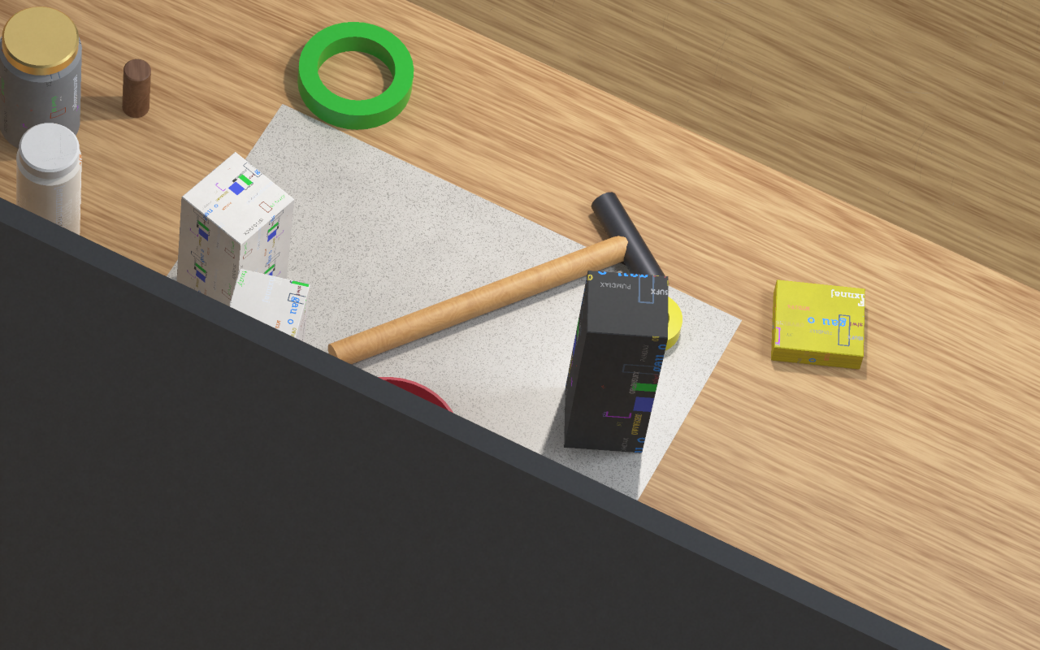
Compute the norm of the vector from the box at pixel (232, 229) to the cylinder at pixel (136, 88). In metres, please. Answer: about 0.29m
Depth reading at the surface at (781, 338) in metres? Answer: about 4.37m
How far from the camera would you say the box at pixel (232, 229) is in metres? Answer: about 4.19m
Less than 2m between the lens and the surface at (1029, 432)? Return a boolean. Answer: false
